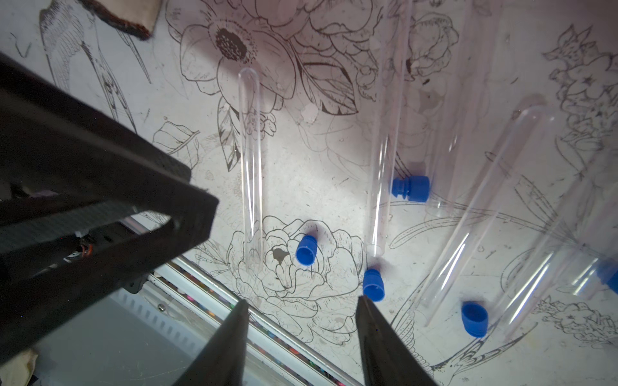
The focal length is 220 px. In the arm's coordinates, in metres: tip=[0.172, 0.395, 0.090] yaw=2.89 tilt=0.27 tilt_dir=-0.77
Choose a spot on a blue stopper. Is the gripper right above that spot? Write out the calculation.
Blue stopper: at (307, 245)
Where the gripper would land: (330, 223)
Error right in the picture ≈ -0.013 m
Error up in the picture ≈ -0.010 m
Picture right, in the arm's axes = (cos(yaw), sin(yaw)) = (cos(2.89), sin(2.89)) = (-0.969, 0.249)
Picture up, in the arm's axes = (-sin(yaw), cos(yaw)) = (-0.249, -0.969)
Move = error right * picture right + error up * picture up = -0.013 * (-0.969, 0.249) + (-0.010) * (-0.249, -0.969) = (0.015, 0.006) m
Goal = tip + move = (0.172, 0.395) + (0.015, 0.006) = (0.187, 0.401) m
Length of the move = sqrt(0.015^2 + 0.006^2) = 0.016 m
Lined up (within 0.02 m)? 0.016 < 0.02, so yes
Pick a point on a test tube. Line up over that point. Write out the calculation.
Test tube: at (393, 32)
Where the gripper would land: (330, 223)
Error right in the picture ≈ 0.032 m
Error up in the picture ≈ 0.117 m
Picture right, in the arm's axes = (cos(yaw), sin(yaw)) = (cos(2.89), sin(2.89)) = (-0.969, 0.249)
Picture up, in the arm's axes = (-sin(yaw), cos(yaw)) = (-0.249, -0.969)
Move = error right * picture right + error up * picture up = 0.032 * (-0.969, 0.249) + 0.117 * (-0.249, -0.969) = (-0.060, -0.105) m
Goal = tip + move = (0.172, 0.395) + (-0.060, -0.105) = (0.112, 0.290) m
Length of the move = sqrt((-0.060)^2 + (-0.105)^2) = 0.121 m
Lined up before the move (within 0.02 m)? 0.121 >= 0.02, so no
